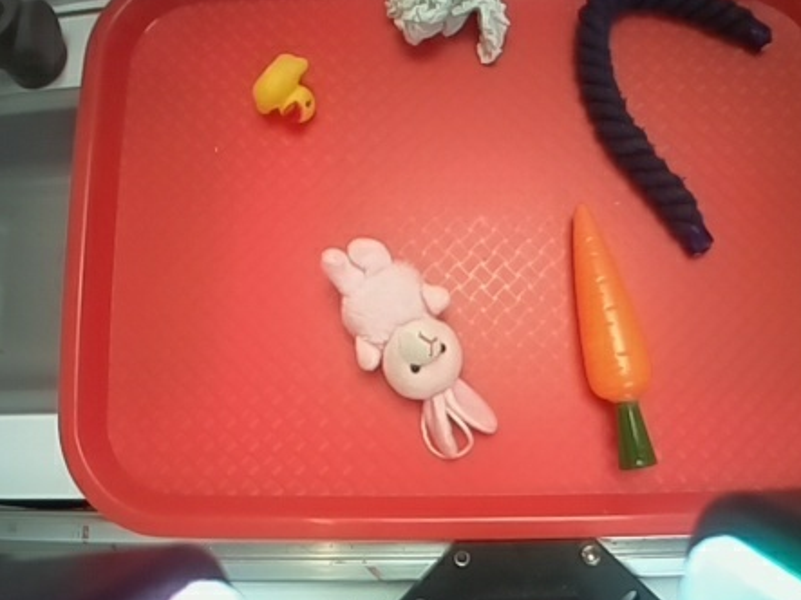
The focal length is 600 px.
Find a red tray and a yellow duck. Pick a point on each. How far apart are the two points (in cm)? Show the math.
Red tray: at (197, 400), depth ≈ 28.6 cm
Yellow duck: at (284, 91), depth ≈ 28.2 cm
Gap across the image ≈ 15.5 cm
Depth gap = 28.6 − 28.2 = 0.4 cm
Straight-line distance = √(gap across the image² + depth gap²) = √(15.5² + 0.4²) = 15.5 cm
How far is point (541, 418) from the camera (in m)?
0.286
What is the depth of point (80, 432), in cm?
27.3
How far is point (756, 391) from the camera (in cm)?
28.9
